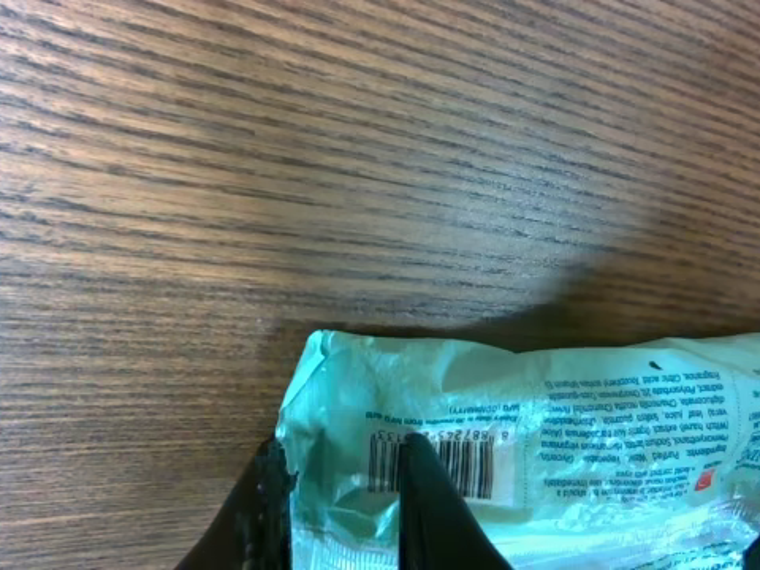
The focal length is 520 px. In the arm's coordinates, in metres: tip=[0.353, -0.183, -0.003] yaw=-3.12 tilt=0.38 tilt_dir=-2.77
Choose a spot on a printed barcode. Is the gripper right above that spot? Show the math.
Printed barcode: pixel (475, 464)
Where the gripper would land: (353, 467)
Error right in the image ≈ 0.023 m
Error up in the image ≈ -0.001 m
Image right, in the arm's axes = (cos(yaw), sin(yaw)) = (cos(-3.12), sin(-3.12)) = (-1.000, -0.022)
Image up, in the arm's axes = (-sin(yaw), cos(yaw)) = (0.022, -1.000)
Move = error right × image right + error up × image up = 0.023 × (-1.000, -0.022) + (-0.001) × (0.022, -1.000) = (-0.023, 0.000) m
Goal = tip + move = (0.353, -0.183) + (-0.023, 0.000) = (0.330, -0.183) m
Length of the move = √((-0.023)² + 0.000²) = 0.023 m
Lined up (within 0.02 m)? 0.023 ≥ 0.02, so no
